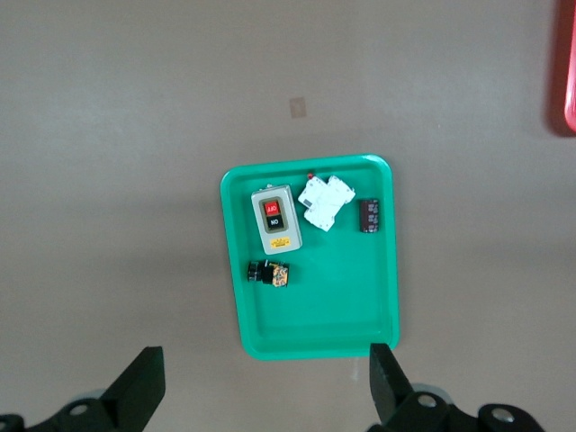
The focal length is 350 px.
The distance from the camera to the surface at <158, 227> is 59.4 cm.
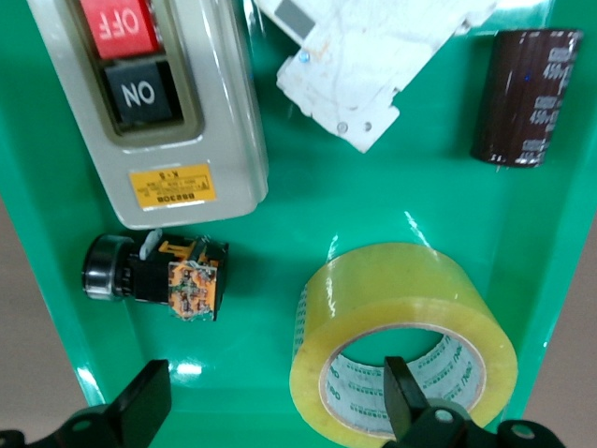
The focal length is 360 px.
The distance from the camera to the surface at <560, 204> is 15.9 cm.
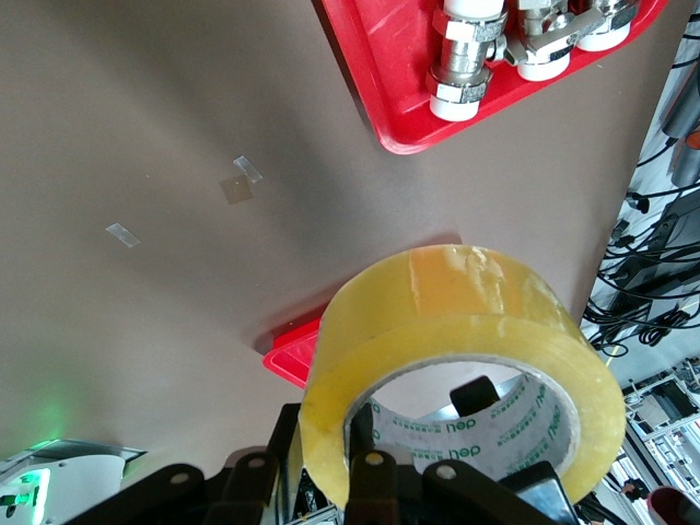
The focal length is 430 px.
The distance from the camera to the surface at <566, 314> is 14.1 cm.
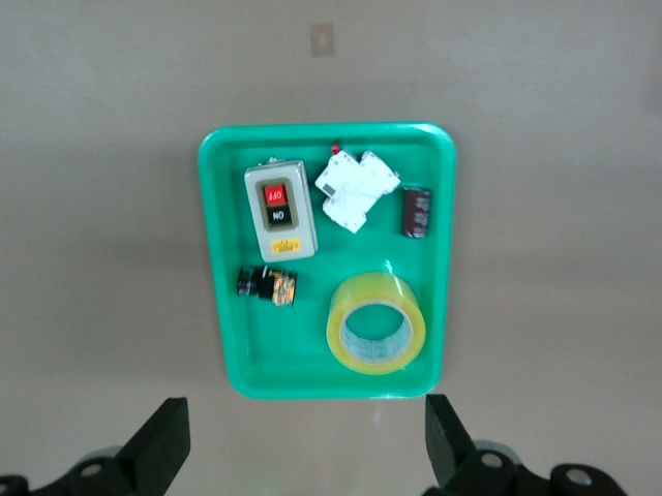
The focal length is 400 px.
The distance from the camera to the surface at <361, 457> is 57.2 cm.
